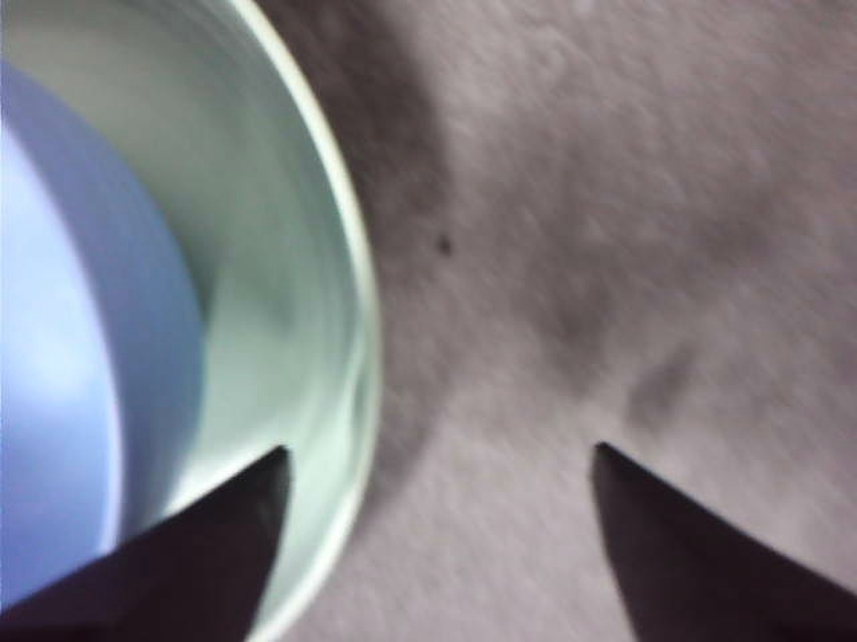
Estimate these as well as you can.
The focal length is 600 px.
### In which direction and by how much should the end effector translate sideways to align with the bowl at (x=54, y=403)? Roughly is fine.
Just about 10 cm to the left.

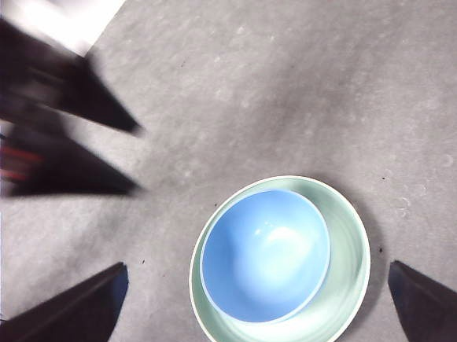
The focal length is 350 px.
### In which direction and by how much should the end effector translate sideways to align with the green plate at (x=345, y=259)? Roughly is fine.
Just about 9 cm to the right.

